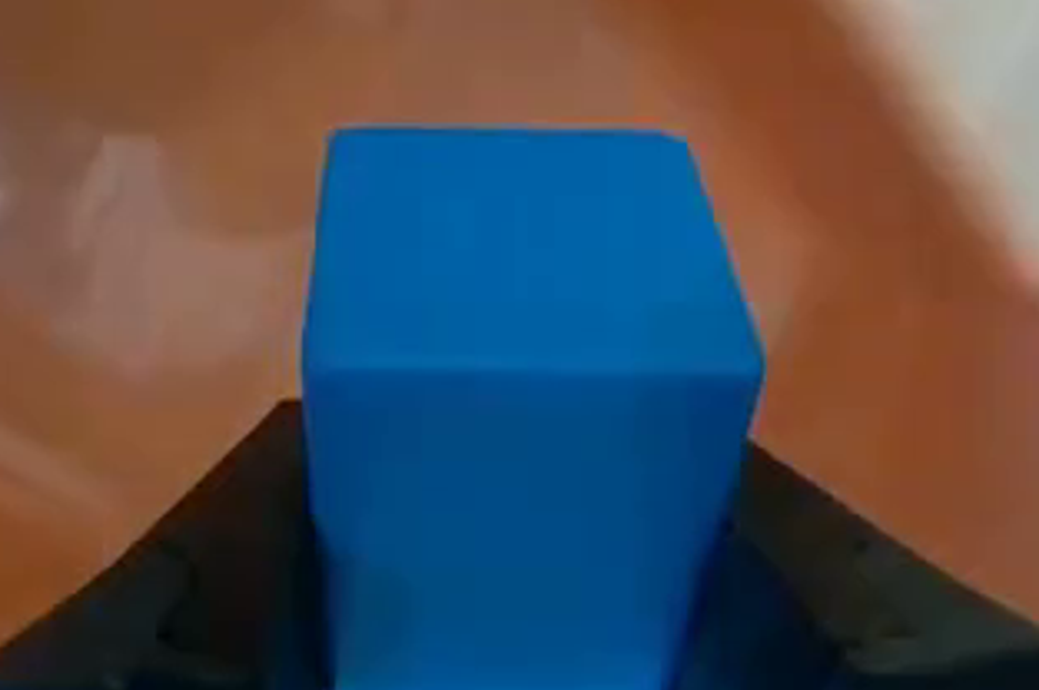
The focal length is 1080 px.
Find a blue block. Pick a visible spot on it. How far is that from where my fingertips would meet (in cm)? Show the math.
Where the fingertips would meet: at (475, 459), depth ≈ 11.0 cm
Blue block: at (526, 333), depth ≈ 7.1 cm
Ahead = object depth - fingertip depth = 7.1 - 11.0 = -3.9 cm
Right of the fingertips ≈ 0.0 cm
Down from the fingertips ≈ -1.5 cm
Total distance = √(ahead² + right² + down²) = √((-3.9)² + 0.0² + (-1.5)²) = 4.2 cm
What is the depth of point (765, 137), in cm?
18.1
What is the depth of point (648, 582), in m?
0.080
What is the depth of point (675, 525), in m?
0.077
